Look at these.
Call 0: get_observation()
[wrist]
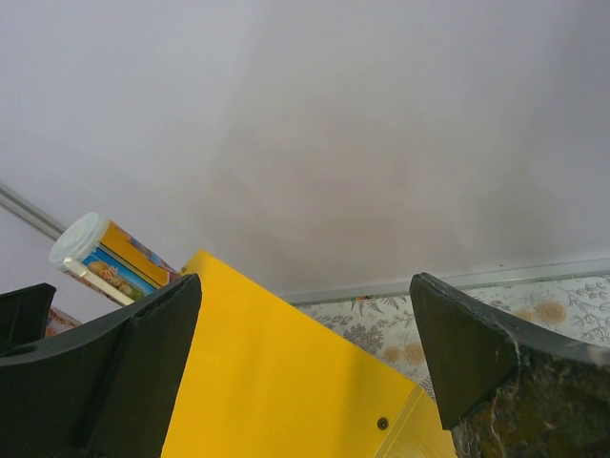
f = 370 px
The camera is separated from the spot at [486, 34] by thirty-seven centimetres.
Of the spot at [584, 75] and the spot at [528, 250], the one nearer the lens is the spot at [584, 75].
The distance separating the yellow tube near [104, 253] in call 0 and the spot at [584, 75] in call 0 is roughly fifty-one centimetres.
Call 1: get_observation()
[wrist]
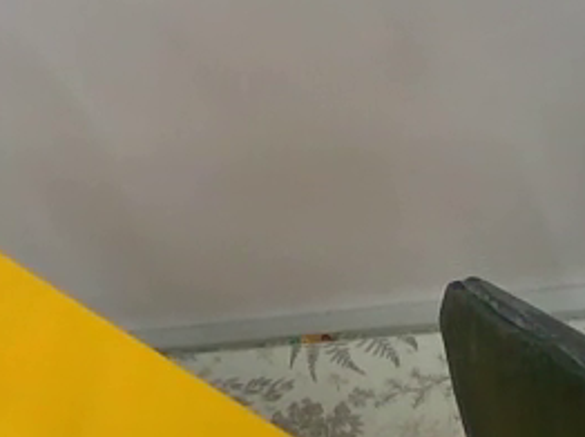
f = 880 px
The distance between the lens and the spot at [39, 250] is seventy-seven centimetres.
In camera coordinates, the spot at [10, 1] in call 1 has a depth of fifty-four centimetres.
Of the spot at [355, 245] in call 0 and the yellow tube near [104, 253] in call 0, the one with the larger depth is the spot at [355, 245] in call 0.
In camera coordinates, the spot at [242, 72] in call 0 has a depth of forty-five centimetres.
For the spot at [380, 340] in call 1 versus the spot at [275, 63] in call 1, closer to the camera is the spot at [275, 63] in call 1.
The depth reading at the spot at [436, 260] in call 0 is sixty-six centimetres.
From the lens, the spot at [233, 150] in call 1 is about sixty-three centimetres away.
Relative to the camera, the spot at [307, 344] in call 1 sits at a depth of seventy-seven centimetres.
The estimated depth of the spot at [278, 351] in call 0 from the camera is thirty-three centimetres.
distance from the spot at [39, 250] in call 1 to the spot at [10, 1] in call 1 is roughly twenty-nine centimetres
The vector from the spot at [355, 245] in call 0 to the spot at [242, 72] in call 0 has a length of thirty-five centimetres.
